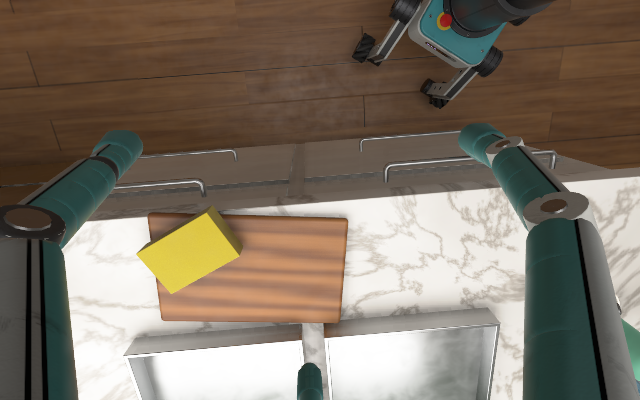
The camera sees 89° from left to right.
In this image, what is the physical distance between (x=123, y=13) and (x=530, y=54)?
1.610 meters

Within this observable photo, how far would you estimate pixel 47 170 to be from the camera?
1273mm

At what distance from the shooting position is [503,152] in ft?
0.392

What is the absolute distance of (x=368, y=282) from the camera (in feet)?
2.038

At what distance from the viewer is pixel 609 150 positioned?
1492mm

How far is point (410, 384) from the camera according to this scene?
702mm

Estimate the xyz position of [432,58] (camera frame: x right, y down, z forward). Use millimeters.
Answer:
(457, -575, 1333)

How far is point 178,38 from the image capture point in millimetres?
1273

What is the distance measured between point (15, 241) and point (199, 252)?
1.600 feet

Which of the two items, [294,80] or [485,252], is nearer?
[485,252]

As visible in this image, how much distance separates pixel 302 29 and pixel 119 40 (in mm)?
708

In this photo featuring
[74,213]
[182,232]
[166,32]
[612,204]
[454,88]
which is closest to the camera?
[74,213]

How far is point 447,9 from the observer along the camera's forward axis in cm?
91.2

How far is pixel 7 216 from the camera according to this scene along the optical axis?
0.236ft

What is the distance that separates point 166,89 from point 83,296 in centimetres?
97.7

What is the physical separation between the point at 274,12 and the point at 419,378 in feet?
4.235

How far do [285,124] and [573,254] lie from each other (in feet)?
4.546

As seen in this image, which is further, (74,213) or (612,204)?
(612,204)

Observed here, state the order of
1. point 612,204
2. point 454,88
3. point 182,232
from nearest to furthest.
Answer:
point 182,232 < point 612,204 < point 454,88

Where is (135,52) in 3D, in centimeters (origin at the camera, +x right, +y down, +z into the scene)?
(-72.2, -57.7, 128.3)

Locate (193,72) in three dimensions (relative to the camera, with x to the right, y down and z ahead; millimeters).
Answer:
(-507, -511, 1316)

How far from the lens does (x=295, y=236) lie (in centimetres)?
56.7
